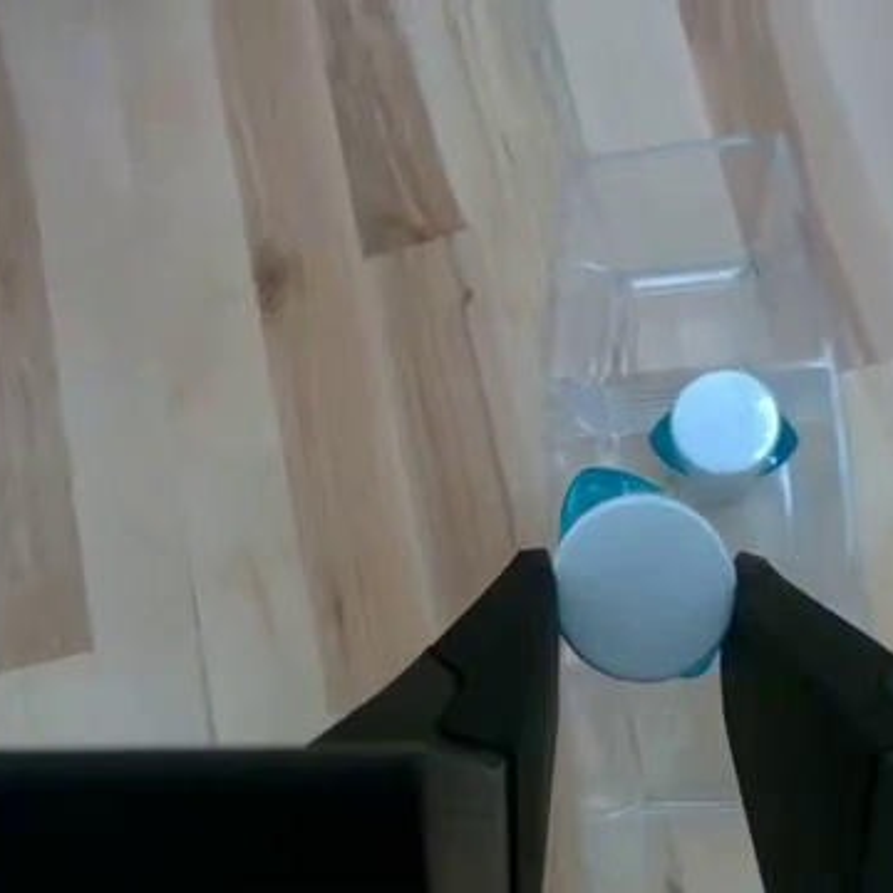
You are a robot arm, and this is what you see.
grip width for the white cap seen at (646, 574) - 0.020 m
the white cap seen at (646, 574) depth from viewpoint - 0.095 m
